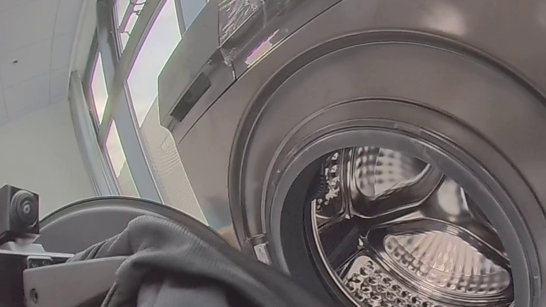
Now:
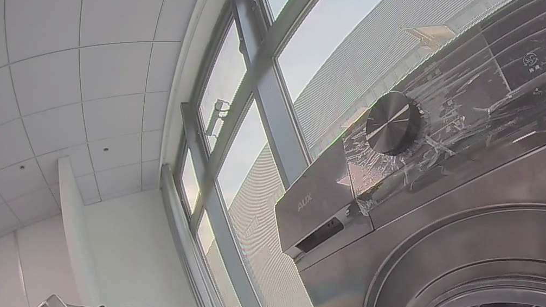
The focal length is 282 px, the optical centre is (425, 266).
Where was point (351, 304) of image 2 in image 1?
[220, 172]
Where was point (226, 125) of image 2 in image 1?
[140, 20]
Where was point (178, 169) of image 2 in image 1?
[87, 76]
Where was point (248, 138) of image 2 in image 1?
[162, 36]
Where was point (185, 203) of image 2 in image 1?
[94, 114]
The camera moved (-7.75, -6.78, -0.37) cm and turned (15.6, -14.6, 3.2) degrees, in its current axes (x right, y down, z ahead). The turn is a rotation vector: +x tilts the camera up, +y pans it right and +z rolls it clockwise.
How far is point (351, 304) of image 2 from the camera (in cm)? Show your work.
Match in image 1: (220, 172)
Lens distortion: too large to triangulate
Depth ≈ 38.6 cm
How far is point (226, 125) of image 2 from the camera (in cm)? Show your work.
Match in image 1: (140, 20)
Lens distortion: too large to triangulate
Depth ≈ 175.8 cm
